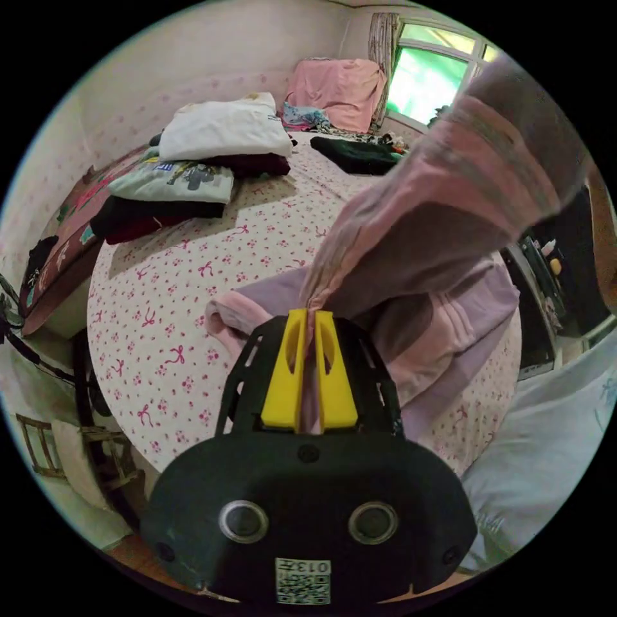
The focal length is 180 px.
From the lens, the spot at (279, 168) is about 35.2 cm away.
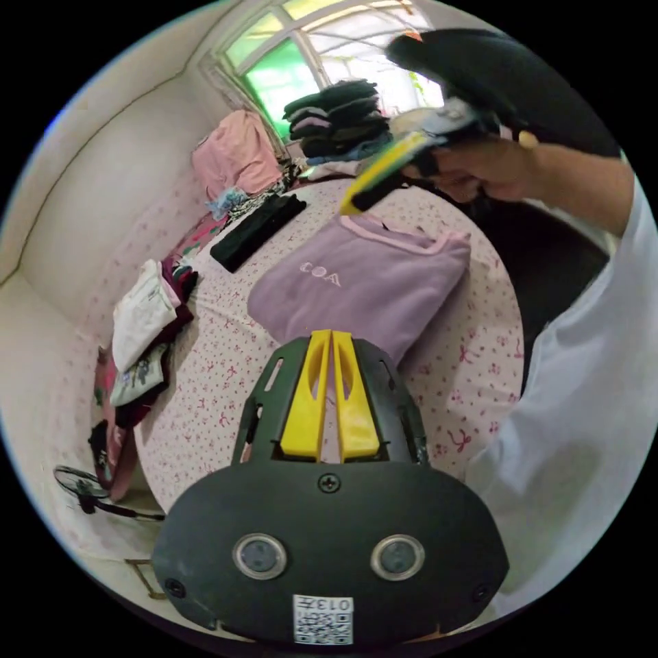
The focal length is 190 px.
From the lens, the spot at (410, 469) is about 4.7 cm away.
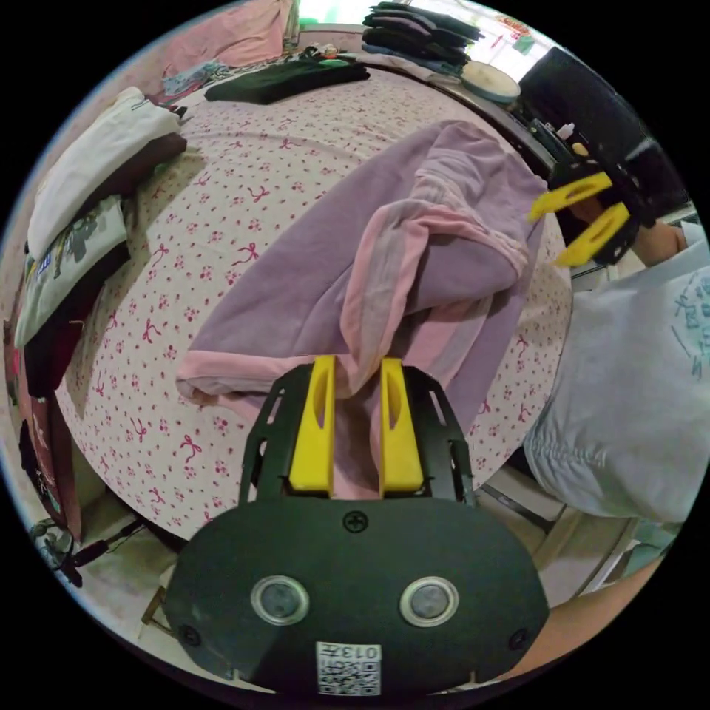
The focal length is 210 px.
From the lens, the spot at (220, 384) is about 15.2 cm away.
